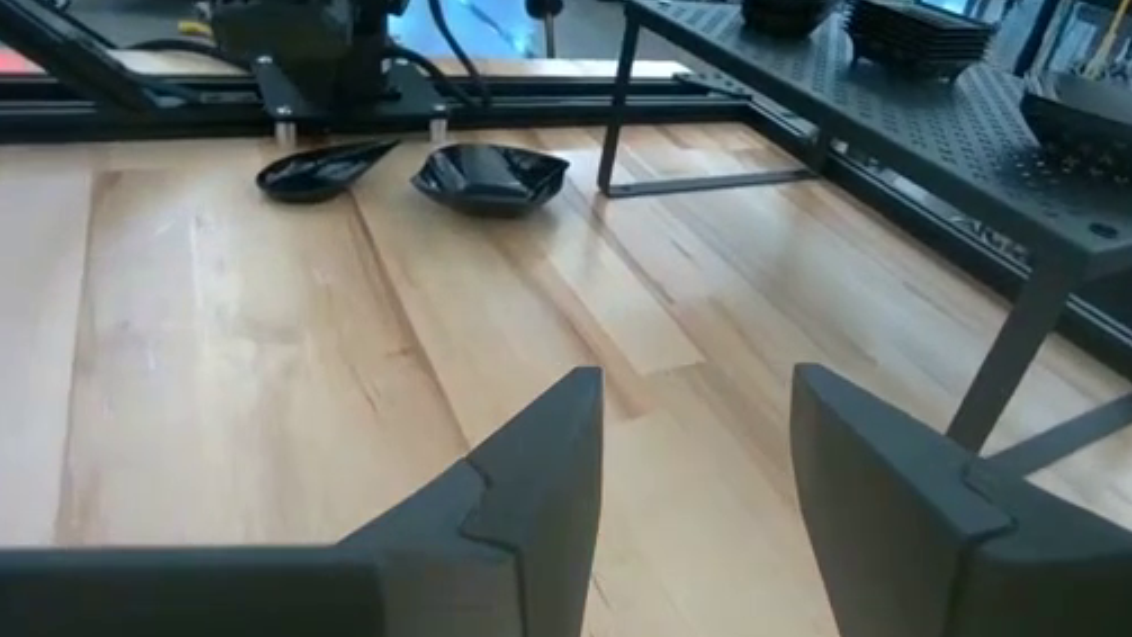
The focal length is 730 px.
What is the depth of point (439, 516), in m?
0.06
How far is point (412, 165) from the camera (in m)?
0.51
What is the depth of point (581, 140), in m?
0.61
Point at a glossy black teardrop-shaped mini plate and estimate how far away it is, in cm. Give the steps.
Pixel: (309, 176)
Edge pixels: (257, 186), (373, 165)
Apparent size = sqrt((373 - 257)^2 + (186 - 165)^2) = 118 px
True size: about 7.0 cm
Depth = focal length * true size / apparent size = 730 * 7.0 / 118 = 43.3 cm
